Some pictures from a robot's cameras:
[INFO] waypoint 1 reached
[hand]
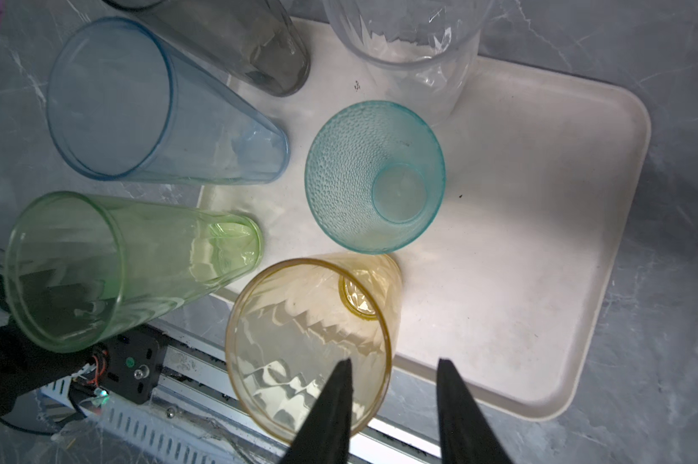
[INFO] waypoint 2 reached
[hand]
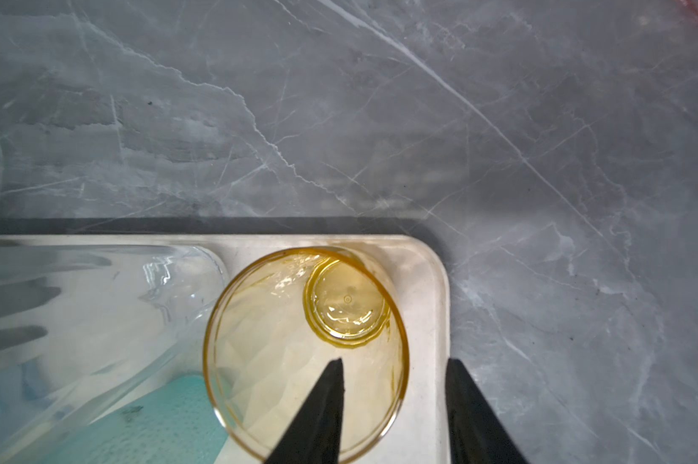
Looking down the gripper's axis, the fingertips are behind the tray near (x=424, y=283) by 9.6 cm.
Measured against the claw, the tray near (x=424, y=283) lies right.
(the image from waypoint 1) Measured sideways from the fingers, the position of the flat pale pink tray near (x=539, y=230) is 13.1 cm right.
